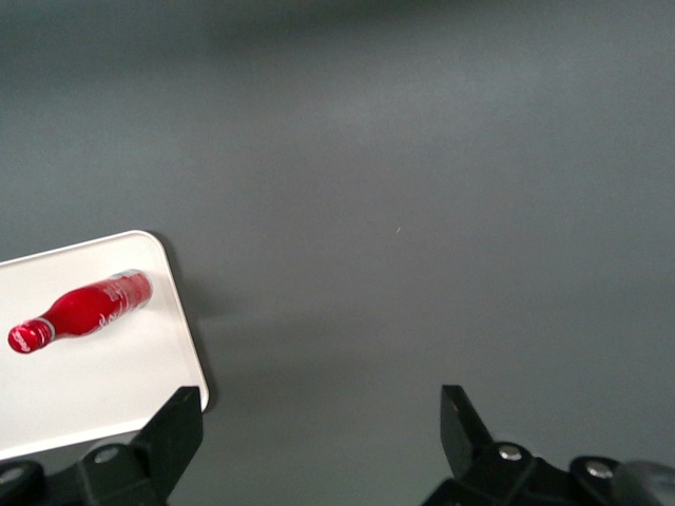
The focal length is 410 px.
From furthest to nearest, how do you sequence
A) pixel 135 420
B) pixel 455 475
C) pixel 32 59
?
pixel 135 420 → pixel 32 59 → pixel 455 475

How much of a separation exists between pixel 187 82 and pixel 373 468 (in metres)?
0.581

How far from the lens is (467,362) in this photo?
559 mm

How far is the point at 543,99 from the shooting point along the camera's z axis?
507 mm

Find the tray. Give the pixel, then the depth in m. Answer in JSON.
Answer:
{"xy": [95, 380], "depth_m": 0.561}

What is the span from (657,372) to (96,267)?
782mm

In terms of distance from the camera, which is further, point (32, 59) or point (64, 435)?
point (64, 435)

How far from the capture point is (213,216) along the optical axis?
52.9cm

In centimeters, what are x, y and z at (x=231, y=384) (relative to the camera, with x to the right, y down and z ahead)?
(-15.4, 18.2, 56.4)

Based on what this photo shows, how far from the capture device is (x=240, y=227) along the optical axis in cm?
53.1

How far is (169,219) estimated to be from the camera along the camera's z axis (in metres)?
0.529

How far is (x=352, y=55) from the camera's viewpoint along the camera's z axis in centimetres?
49.9

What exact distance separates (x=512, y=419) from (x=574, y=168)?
35.4 cm

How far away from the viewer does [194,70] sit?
0.501 m

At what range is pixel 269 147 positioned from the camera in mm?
515

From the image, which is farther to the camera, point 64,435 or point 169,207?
point 64,435

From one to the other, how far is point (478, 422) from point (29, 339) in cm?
41.0

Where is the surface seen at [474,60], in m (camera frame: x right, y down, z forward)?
(0.163, -0.239, 0.500)
